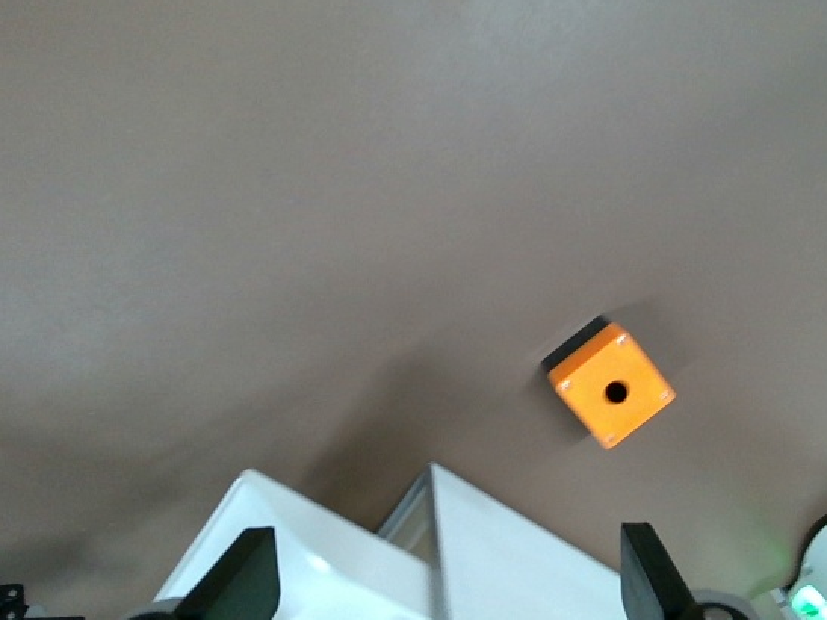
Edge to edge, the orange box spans 7.4 cm.
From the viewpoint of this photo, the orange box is 48.0 cm away.
